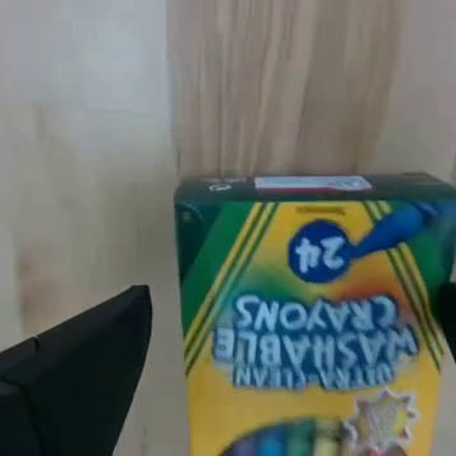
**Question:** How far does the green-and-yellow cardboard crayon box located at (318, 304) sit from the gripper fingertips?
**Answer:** roughly 0.7 centimetres

